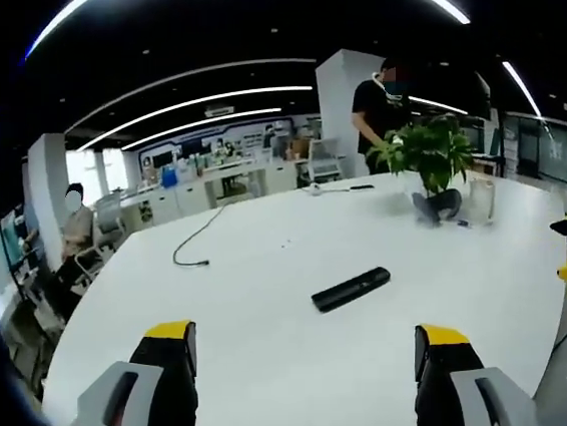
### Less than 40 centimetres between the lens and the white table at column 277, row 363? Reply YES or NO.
YES

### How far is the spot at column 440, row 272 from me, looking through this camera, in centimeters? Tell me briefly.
31.4 centimetres from the camera.

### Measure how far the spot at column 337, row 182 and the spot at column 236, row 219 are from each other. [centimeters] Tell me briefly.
Estimated: 58.3 centimetres.

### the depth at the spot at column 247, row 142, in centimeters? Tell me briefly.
Roughly 510.5 centimetres.

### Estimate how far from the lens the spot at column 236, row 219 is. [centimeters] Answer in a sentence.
The spot at column 236, row 219 sits about 82.0 centimetres away.

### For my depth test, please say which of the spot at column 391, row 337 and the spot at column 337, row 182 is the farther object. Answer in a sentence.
That would be the spot at column 337, row 182.

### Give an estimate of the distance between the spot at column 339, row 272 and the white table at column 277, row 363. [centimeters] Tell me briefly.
About 22.5 centimetres apart.

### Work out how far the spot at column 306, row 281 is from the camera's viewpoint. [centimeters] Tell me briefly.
Around 39.2 centimetres.

